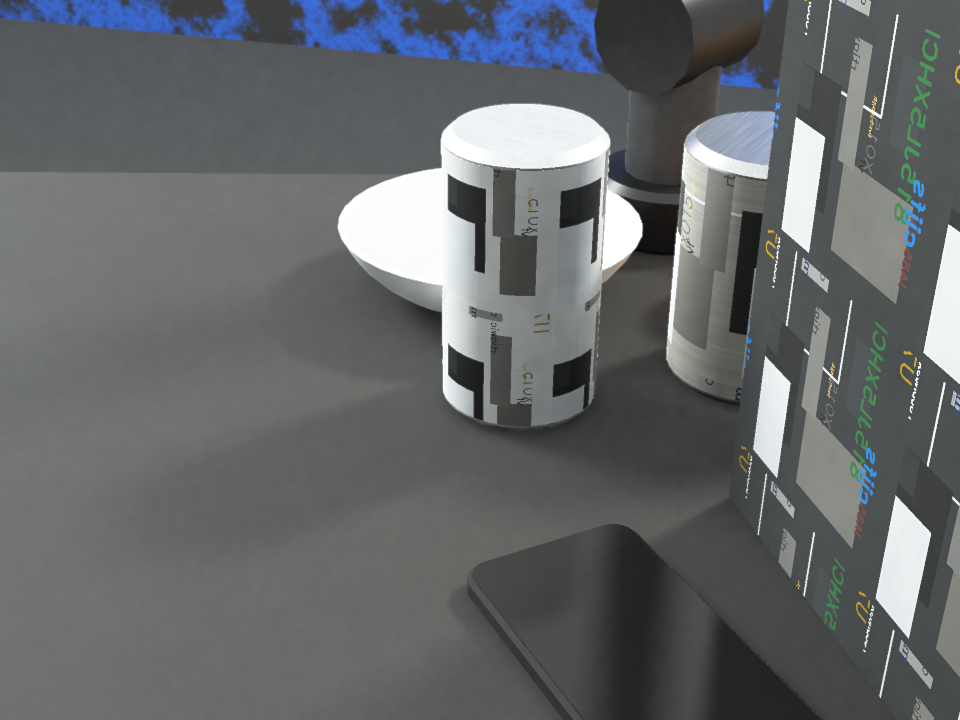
Does the gap between the lens and the can at <522, 263> exceed 1200 millimetres? (yes/no)

no

Which of these is closer to the viewer: point <78, 433> or point <538, 627>?

The closer one is point <538, 627>.

Is the distance from the camera to point <581, 248> greater than the distance to point <833, 276>? (yes/no)

yes

Give me the depth of point <897, 530>.

I'd estimate 406 millimetres.

How far does the camera sit from point <295, 454>?

Estimated at 549 millimetres.

From this vantage point, how far off is point <728, 498>?

Its depth is about 525 millimetres.

